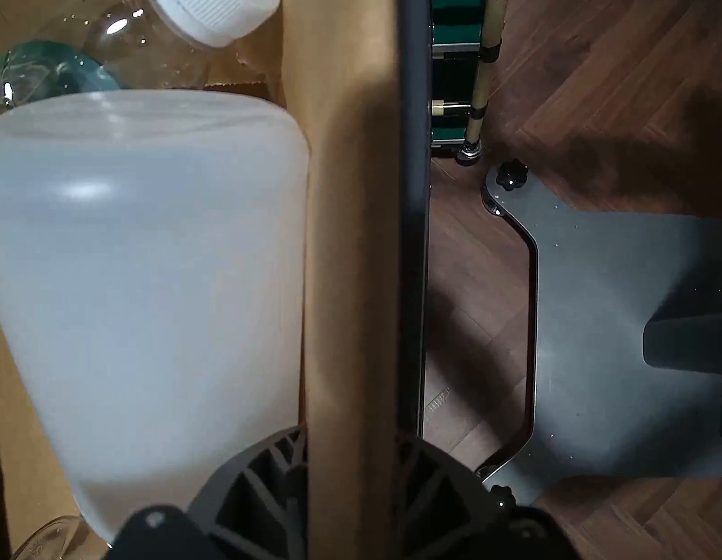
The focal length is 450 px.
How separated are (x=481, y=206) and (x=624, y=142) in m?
0.37

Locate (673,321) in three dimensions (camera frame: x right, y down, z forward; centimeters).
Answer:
(56.8, 6.9, 74.9)

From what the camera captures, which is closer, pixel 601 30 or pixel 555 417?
pixel 555 417

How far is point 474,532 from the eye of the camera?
0.07m

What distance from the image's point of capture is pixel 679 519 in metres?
0.87

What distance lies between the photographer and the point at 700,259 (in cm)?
86.2

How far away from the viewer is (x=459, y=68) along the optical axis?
2.391 feet

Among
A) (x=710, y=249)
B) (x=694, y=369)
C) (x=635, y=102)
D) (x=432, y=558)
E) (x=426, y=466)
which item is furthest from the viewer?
(x=635, y=102)

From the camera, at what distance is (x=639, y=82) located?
39.21 inches

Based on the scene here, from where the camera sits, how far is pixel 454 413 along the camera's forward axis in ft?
3.18

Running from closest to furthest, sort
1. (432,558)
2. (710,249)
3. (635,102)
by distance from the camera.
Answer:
(432,558) → (710,249) → (635,102)

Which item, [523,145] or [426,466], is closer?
[426,466]

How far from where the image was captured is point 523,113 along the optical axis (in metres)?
1.03

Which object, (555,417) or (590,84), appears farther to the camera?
(590,84)

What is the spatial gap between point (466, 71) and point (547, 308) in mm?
489

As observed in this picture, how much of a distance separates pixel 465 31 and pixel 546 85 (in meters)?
0.51

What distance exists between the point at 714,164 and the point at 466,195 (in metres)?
0.60

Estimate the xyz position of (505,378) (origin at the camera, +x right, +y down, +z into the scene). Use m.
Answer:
(0.325, 0.218, 0.968)

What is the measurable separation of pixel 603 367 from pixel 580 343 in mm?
68

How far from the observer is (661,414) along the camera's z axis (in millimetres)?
834

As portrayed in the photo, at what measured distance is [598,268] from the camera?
89.7 centimetres

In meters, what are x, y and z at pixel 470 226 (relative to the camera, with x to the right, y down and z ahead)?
(0.256, -0.125, 1.029)

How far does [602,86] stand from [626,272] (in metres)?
0.46
